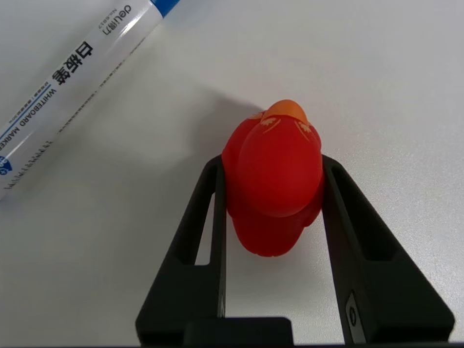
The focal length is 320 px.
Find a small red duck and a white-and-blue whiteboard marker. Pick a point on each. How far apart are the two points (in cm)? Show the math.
Small red duck: pixel (273, 180), depth: about 9.3 cm
White-and-blue whiteboard marker: pixel (56, 92), depth: about 11.7 cm
Gap across the image: about 8.6 cm
Depth gap = 11.7 - 9.3 = 2.4 cm
Distance = sqrt(gap across the image^2 + depth gap^2) = sqrt(8.6^2 + 2.4^2) = 8.9 cm
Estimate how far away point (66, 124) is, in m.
0.12
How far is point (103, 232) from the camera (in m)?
0.13
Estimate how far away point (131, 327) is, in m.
0.13
